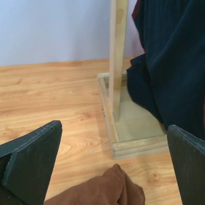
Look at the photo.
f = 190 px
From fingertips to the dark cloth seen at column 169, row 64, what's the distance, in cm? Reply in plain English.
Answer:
Looks like 21.5 cm.
